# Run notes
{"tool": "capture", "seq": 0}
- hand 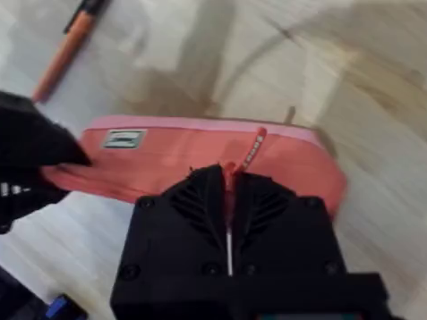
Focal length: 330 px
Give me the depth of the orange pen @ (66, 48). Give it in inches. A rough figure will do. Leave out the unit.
12

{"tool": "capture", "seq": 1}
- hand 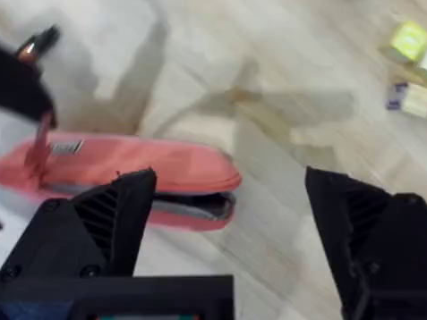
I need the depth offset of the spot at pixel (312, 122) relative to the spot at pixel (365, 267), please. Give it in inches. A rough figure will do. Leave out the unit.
10

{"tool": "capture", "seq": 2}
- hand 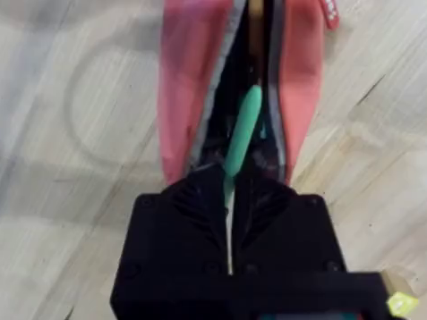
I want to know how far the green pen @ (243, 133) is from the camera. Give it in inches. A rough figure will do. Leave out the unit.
7

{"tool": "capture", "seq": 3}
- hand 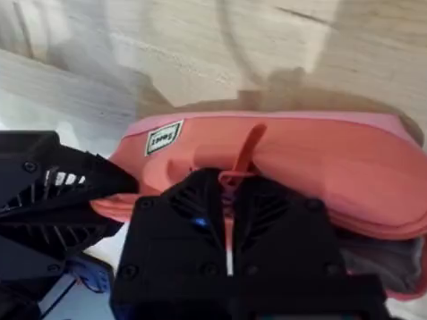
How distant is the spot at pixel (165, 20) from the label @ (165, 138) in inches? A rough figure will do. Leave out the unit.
3

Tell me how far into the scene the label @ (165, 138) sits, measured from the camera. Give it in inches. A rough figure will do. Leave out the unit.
9

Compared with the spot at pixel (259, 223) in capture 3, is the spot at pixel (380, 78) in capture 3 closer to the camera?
Nope

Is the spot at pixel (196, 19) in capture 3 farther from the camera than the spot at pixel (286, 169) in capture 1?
Nope

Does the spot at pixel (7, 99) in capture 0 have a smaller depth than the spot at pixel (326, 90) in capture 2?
Yep

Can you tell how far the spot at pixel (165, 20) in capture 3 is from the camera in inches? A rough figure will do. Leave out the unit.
9

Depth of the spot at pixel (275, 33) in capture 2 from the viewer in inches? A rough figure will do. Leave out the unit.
7

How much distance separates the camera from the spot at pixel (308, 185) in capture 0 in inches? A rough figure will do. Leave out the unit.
9

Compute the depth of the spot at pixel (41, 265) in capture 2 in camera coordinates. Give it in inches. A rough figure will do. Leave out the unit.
14

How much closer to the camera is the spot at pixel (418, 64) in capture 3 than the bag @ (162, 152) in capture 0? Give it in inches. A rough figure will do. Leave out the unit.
3

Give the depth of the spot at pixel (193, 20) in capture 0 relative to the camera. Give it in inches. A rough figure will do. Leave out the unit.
10

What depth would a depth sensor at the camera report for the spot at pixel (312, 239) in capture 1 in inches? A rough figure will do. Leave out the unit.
15

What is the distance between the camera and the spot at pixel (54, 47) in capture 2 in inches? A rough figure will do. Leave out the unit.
10

